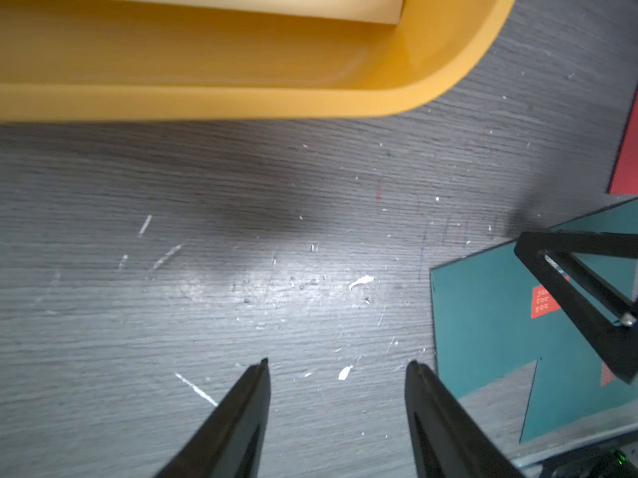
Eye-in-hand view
Q1. The yellow box at (42, 62) is the target. How far do I shift sideways and vertically to align?
(A) right: 0.102 metres and up: 0.095 metres
(B) left: 0.102 metres and up: 0.095 metres
(C) right: 0.102 metres and down: 0.095 metres
(D) left: 0.102 metres and down: 0.095 metres
A1. (B) left: 0.102 metres and up: 0.095 metres

Q2. Forward gap along the gripper's axis between gripper tips and the yellow box at (42, 62)?
(A) 0.096 metres
(B) 0.048 metres
A2. (B) 0.048 metres

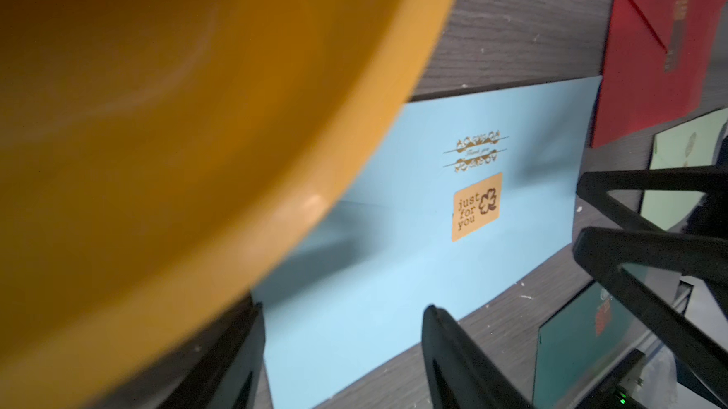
Q3. The red envelope at (638, 69) is the target. How far do I shift sideways and vertically to align?
(A) right: 0.216 metres and down: 0.059 metres
(B) right: 0.216 metres and up: 0.059 metres
(C) left: 0.216 metres and down: 0.059 metres
(D) left: 0.216 metres and up: 0.059 metres
A3. (B) right: 0.216 metres and up: 0.059 metres

Q4. Forward gap along the gripper's axis between gripper tips and the red envelope at (638, 69)?
(A) 0.038 metres
(B) 0.145 metres
(C) 0.075 metres
(D) 0.020 metres
A4. (B) 0.145 metres

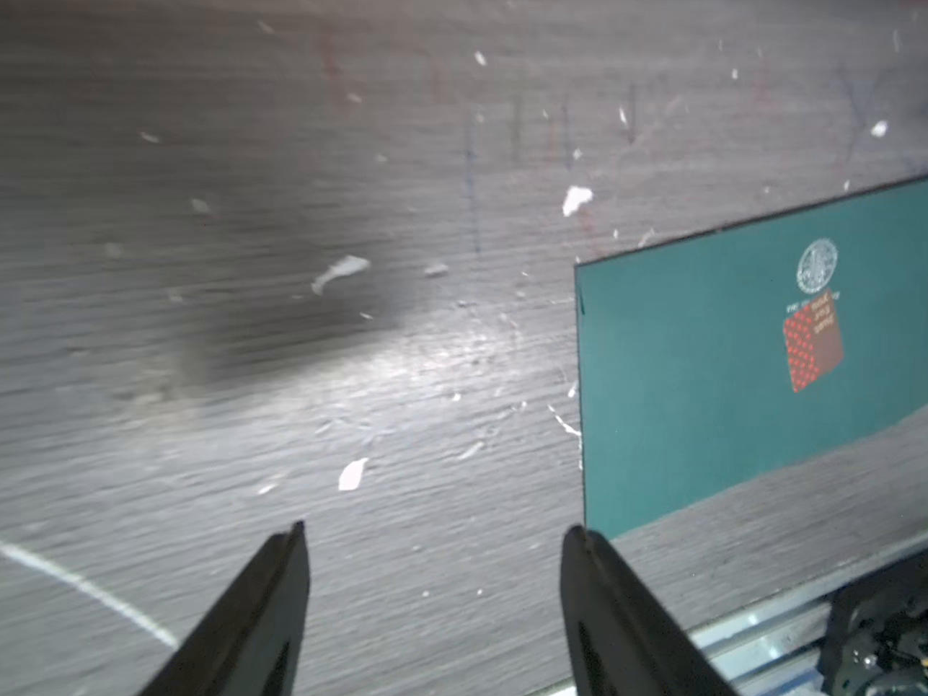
Q5. Forward gap along the gripper's axis between gripper tips and the dark green paper envelope at (771, 336)?
(A) 0.101 metres
(B) 0.199 metres
A5. (A) 0.101 metres

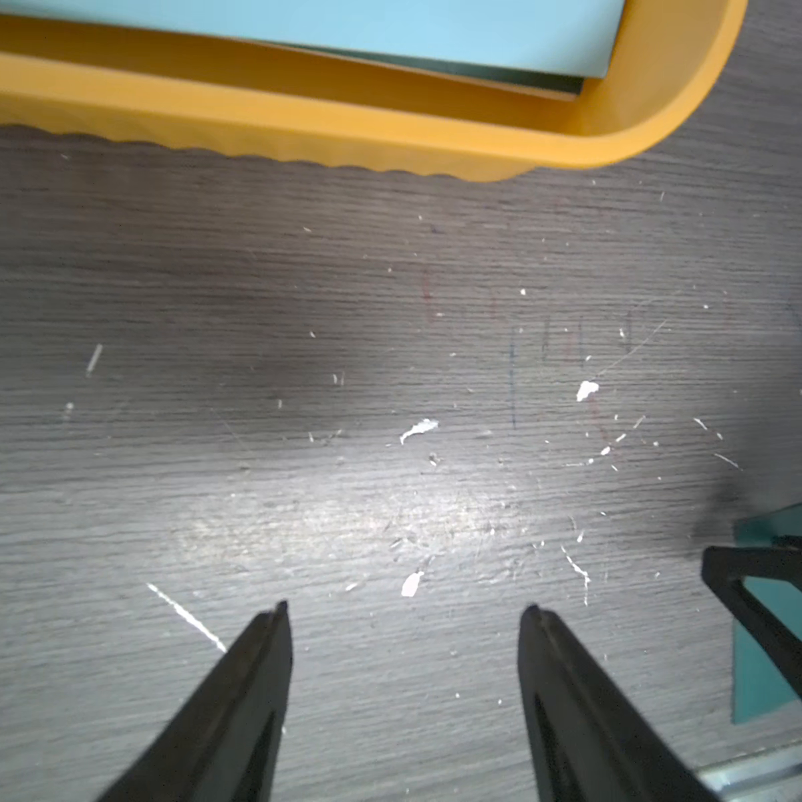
Q6. Forward gap along the gripper's axis between gripper tips and the shallow yellow plastic tub at (173, 90)?
(A) 0.005 metres
(B) 0.020 metres
(C) 0.038 metres
(D) 0.010 metres
A6. (C) 0.038 metres

